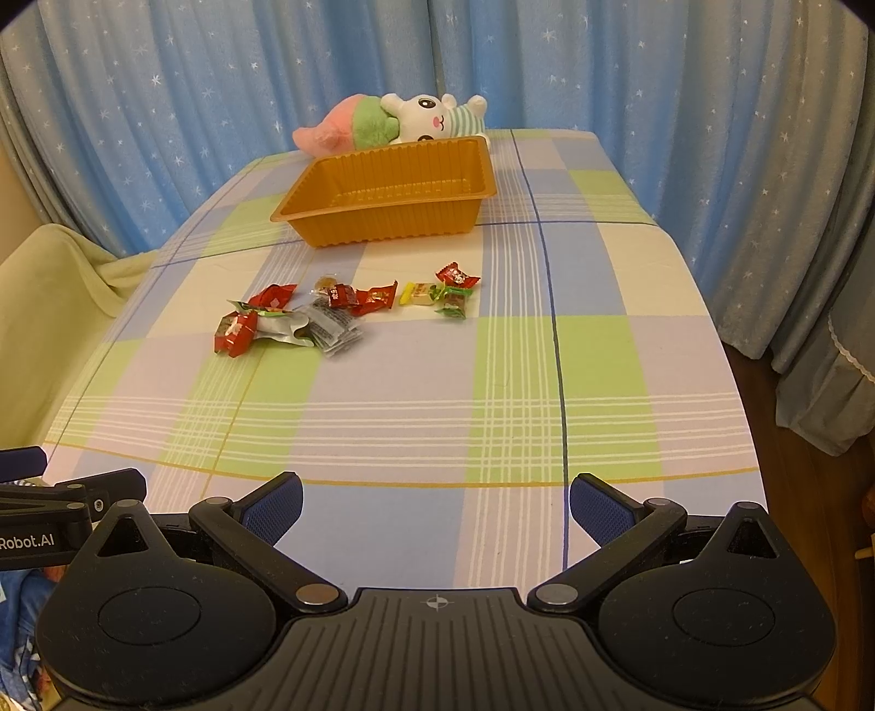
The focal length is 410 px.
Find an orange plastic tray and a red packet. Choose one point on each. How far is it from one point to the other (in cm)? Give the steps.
Orange plastic tray: pixel (444, 176), depth ≈ 57.9 cm
Red packet: pixel (451, 275), depth ≈ 41.4 cm
Offset across the image ≈ 20.7 cm
Depth offset = 57.9 − 41.4 = 16.5 cm
Straight-line distance = √(offset across the image² + depth offset²) = √(20.7² + 16.5²) = 26.5 cm
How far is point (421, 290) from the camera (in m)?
0.412
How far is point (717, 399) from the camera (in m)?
0.296
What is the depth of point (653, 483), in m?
0.265
